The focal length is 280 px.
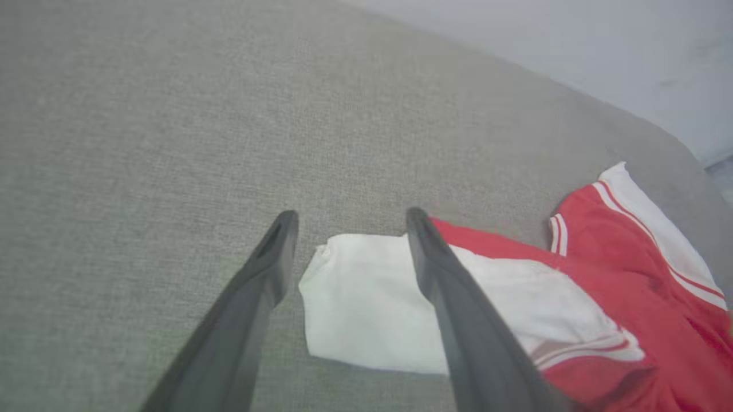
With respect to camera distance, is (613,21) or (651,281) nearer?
(651,281)

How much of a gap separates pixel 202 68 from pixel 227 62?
0.019 metres

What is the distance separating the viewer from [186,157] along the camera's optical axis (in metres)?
0.167

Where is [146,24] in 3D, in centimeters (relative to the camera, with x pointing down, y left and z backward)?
(-13.4, 17.0, -21.2)

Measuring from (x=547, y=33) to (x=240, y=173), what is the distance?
2.170ft

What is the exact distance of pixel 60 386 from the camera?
109 mm

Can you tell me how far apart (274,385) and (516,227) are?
19.5cm

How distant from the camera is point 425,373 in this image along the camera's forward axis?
15.6cm

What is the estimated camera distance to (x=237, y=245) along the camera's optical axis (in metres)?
0.152

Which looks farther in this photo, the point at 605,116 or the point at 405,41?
the point at 605,116

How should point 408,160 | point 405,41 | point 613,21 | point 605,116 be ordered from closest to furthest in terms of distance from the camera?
point 408,160 < point 405,41 < point 605,116 < point 613,21

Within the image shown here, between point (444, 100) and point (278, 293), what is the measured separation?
245 mm

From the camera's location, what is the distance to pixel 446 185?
0.216m

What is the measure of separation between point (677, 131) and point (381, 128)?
3.369 ft

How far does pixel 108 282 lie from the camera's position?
12.9 cm

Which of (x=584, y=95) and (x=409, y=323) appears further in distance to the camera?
(x=584, y=95)

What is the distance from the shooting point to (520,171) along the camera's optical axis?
0.252 meters

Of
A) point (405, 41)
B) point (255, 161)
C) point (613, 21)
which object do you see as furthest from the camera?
point (613, 21)

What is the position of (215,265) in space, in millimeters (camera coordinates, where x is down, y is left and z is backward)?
(37, 78, -145)

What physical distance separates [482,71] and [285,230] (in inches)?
13.01

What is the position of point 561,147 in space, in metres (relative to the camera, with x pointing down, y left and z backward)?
(-0.051, -0.210, -0.296)

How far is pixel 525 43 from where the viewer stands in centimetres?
57.0

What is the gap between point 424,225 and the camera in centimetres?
9.3
